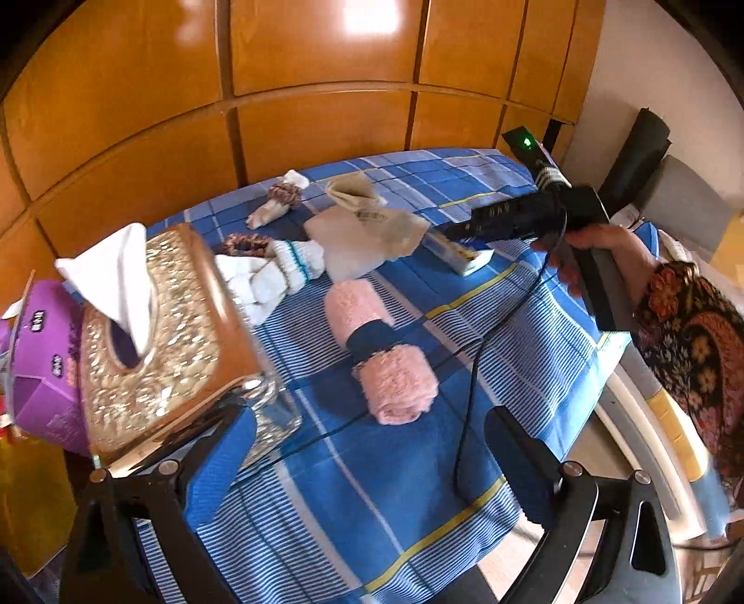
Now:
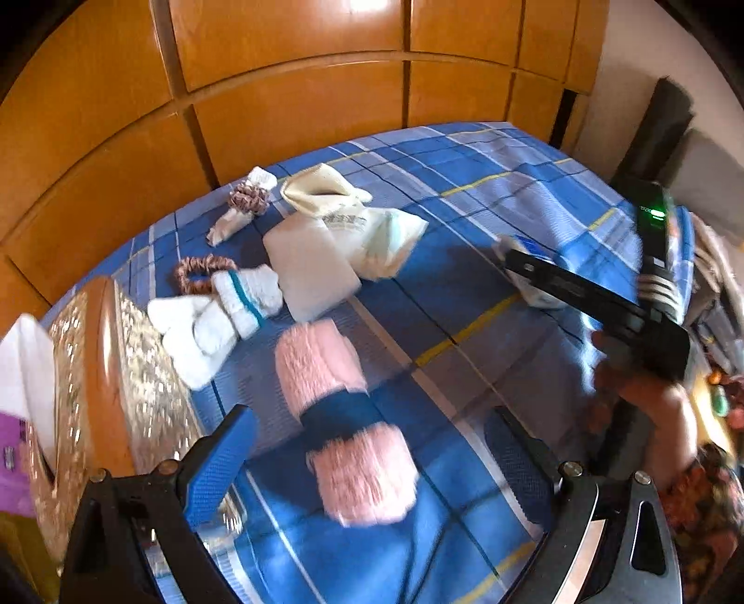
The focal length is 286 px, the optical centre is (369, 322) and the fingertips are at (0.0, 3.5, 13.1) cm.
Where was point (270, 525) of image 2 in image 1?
[318, 433]
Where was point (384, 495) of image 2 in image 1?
[419, 386]
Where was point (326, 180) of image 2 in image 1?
[361, 184]
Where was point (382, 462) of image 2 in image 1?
[415, 364]
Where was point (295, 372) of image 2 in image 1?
[346, 308]
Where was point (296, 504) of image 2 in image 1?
[340, 416]
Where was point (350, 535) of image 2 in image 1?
[387, 433]
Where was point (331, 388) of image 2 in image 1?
[373, 319]
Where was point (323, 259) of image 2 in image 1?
[356, 241]
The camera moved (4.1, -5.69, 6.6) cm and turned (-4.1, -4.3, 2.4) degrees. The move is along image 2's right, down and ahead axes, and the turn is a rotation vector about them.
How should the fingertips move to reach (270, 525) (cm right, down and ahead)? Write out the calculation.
Match in image 1: (318, 433)
Lens distortion: too large to triangulate
Depth by eye ≈ 13.4 cm
Right of the camera ≈ -6.1 cm
Down from the camera ≈ 12.4 cm
Offset = (right, down, depth) - fingertips = (-6.1, 12.4, 13.4) - (0.0, 3.5, 13.1) = (-6.1, 8.9, 0.3) cm
Is that point where the fingertips would close? no
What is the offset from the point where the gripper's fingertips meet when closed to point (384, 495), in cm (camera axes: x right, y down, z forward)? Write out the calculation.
Match in image 1: (419, 386)
Lens distortion: too large to triangulate
Depth by eye ≈ 12.0 cm
Right of the camera ≈ 0.7 cm
Down from the camera ≈ 8.4 cm
Offset = (right, down, depth) - fingertips = (0.7, 8.4, 12.0) - (0.0, 3.5, 13.1) = (0.7, 4.9, -1.1) cm
Is that point where the fingertips would close? no
